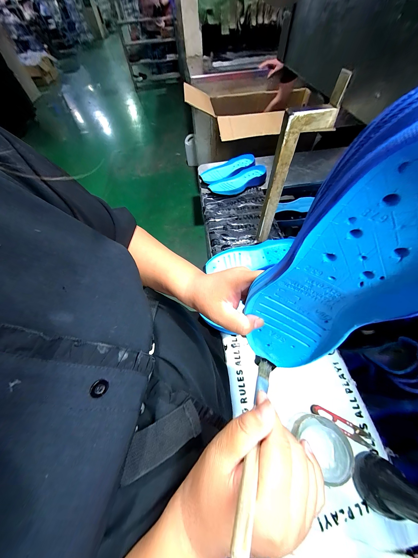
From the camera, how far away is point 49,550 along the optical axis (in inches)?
3.98

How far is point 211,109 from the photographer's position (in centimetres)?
103.5

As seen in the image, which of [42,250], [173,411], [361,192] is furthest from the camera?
[173,411]

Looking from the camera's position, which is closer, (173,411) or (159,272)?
(173,411)

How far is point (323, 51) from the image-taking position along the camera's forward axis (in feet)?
1.332

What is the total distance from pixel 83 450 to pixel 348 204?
0.221m

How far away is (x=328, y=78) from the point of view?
0.462 meters

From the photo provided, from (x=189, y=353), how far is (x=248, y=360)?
0.634ft

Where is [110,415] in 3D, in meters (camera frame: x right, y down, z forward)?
(-0.073, 0.102, 0.138)

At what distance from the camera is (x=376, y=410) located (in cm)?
39.0

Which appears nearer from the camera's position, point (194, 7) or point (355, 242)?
point (355, 242)

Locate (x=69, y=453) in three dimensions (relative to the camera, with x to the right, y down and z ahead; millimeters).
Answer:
(-92, 115, 121)

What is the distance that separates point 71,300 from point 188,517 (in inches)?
7.49

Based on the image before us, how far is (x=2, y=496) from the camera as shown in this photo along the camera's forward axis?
3.98 inches

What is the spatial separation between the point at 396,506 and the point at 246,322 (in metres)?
0.345

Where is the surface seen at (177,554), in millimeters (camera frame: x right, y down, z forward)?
(-23, 204, 136)

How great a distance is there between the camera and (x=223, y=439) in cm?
15.3

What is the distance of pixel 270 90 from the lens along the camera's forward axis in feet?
3.809

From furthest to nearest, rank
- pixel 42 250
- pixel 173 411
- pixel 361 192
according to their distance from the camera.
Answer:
pixel 173 411
pixel 42 250
pixel 361 192

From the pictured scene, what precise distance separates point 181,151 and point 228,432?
2590 mm

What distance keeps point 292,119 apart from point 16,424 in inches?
17.95

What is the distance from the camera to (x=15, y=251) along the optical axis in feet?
0.424

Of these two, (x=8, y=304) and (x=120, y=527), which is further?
(x=120, y=527)
